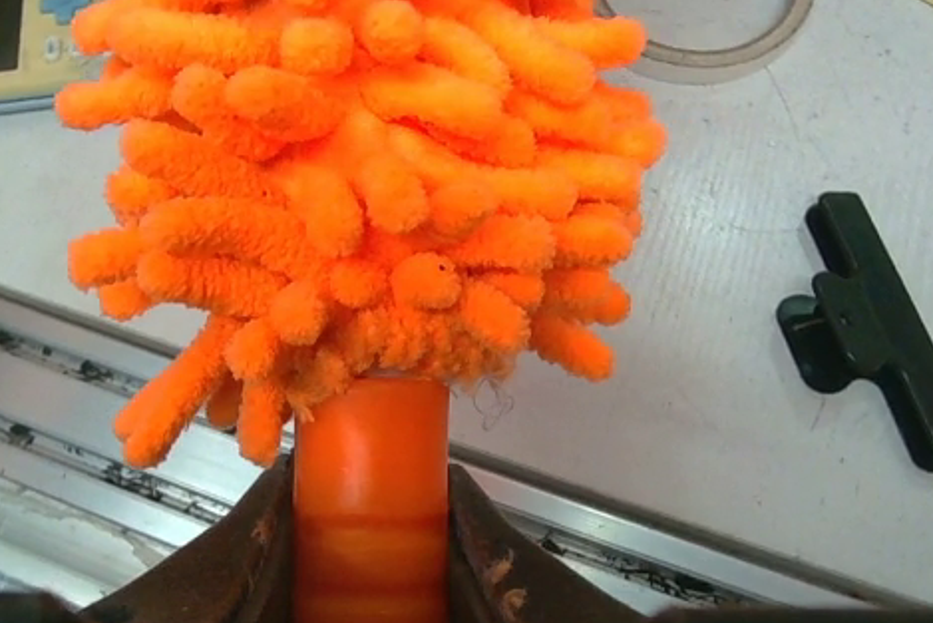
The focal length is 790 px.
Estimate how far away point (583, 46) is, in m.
0.12
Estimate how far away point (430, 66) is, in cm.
10.7
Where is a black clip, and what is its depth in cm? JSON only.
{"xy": [860, 329], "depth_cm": 24.9}
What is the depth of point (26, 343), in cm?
29.0
